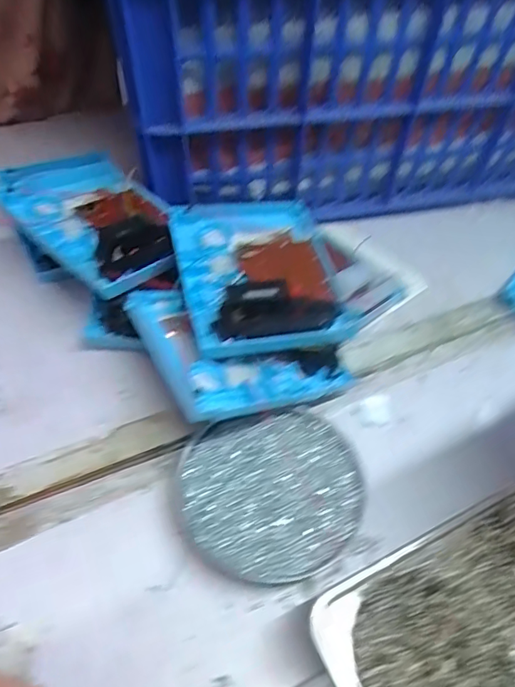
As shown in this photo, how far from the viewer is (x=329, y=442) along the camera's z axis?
396 millimetres

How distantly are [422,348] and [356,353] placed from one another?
70 mm

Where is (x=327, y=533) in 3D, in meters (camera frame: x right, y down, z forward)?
(0.050, 0.135, 0.354)

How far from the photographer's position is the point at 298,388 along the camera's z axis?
0.41m

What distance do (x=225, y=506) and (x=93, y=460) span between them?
109mm

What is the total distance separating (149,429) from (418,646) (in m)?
0.24

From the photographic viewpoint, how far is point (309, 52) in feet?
1.47

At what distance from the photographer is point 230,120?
0.48 metres

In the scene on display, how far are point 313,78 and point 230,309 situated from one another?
253 millimetres

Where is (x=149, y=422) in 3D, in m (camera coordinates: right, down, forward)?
(-0.088, 0.064, 0.406)

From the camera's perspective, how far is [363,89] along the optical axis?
1.622 ft

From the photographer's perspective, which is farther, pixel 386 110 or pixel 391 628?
pixel 386 110

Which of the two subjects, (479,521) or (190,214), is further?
(190,214)

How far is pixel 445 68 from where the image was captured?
500 mm

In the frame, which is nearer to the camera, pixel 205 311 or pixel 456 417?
pixel 205 311

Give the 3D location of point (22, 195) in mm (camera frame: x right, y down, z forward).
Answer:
(-228, -143, 484)

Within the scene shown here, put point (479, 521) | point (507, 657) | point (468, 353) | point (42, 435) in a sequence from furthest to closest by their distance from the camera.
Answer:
point (468, 353)
point (42, 435)
point (479, 521)
point (507, 657)

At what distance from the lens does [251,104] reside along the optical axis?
0.48 metres

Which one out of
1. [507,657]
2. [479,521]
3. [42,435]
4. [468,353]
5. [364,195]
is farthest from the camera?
[364,195]

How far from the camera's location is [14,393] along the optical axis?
0.42m

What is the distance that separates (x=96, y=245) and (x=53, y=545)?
0.25m

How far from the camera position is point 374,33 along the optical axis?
0.46 meters

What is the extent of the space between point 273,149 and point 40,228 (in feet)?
0.81
